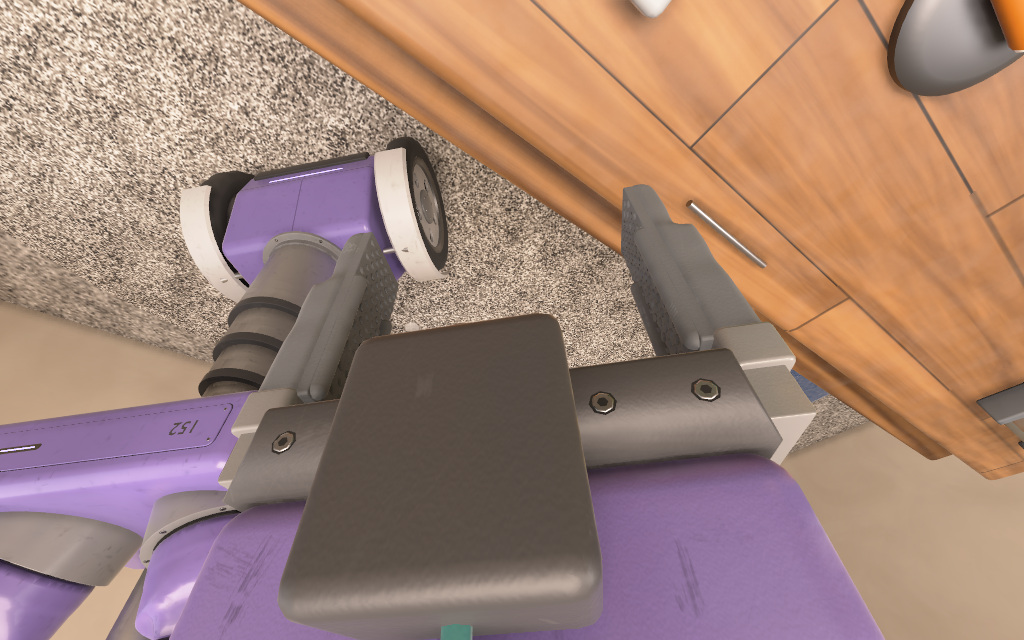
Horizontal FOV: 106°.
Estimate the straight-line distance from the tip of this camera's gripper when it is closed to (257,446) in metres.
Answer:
0.107

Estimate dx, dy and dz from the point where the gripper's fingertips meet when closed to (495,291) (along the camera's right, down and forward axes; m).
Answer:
(-0.057, -0.074, 1.289)

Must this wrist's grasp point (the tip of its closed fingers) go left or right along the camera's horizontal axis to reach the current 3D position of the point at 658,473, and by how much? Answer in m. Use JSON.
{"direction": "right", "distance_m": 0.027}

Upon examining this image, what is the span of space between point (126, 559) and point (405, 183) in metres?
0.730

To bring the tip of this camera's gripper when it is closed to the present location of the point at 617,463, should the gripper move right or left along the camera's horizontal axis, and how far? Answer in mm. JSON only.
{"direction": "right", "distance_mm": 22}

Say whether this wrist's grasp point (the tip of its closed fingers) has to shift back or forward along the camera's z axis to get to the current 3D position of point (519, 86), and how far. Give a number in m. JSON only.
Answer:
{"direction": "forward", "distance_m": 0.163}

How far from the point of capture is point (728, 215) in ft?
1.346

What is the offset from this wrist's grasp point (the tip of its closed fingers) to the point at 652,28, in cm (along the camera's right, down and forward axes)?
(11.1, -18.9, 13.9)

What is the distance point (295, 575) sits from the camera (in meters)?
0.037

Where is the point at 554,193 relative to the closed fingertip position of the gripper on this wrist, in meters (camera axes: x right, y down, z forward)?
(0.056, -0.122, 0.316)

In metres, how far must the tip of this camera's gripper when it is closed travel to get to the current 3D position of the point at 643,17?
0.257

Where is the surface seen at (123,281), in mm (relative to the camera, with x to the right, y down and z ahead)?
(-1355, -134, 1353)

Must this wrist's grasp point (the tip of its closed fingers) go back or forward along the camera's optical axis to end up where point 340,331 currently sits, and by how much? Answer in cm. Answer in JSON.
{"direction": "back", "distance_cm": 4.3}

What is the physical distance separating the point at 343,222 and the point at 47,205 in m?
1.072

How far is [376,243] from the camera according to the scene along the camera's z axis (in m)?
0.152

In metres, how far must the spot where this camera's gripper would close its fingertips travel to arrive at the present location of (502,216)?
1.111

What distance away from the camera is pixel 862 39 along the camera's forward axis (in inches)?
11.96

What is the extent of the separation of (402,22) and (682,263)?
301mm

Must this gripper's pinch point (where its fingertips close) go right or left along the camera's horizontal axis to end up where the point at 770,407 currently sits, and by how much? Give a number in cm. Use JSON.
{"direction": "right", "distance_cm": 5.4}

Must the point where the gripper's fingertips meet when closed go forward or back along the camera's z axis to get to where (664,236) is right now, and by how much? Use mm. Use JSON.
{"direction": "back", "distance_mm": 40}
